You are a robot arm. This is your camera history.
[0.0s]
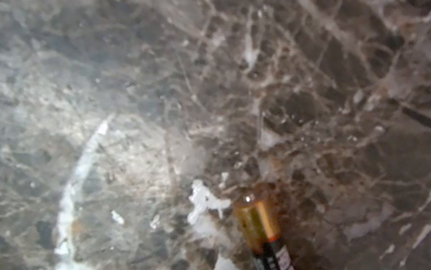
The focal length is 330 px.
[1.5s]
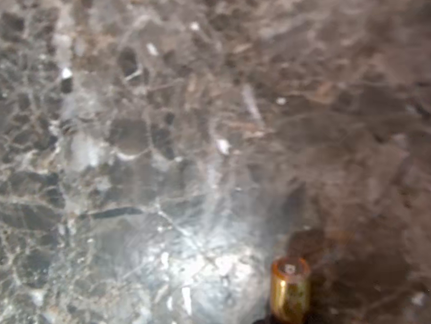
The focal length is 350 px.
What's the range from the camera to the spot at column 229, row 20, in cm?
Around 8.7 cm

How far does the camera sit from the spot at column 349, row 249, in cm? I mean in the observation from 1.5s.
Around 8.7 cm

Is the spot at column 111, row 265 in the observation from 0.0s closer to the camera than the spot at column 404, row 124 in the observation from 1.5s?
No

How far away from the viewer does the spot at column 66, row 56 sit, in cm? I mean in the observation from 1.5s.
Around 10.7 cm

